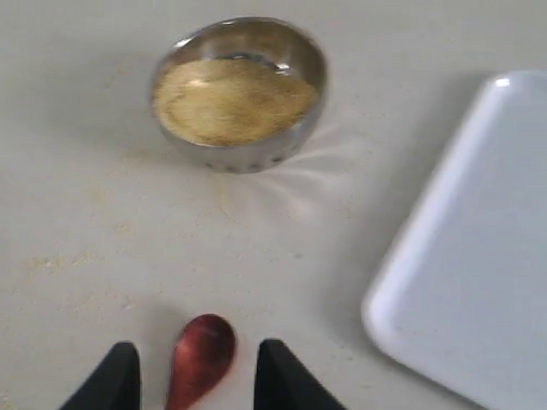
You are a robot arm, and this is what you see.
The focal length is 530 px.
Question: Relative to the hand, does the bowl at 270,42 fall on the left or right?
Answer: right

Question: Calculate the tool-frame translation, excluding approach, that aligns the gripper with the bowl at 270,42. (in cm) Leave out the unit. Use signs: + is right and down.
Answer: [6.3, -6.8]

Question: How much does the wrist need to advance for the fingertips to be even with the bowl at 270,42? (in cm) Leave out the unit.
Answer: 36.3

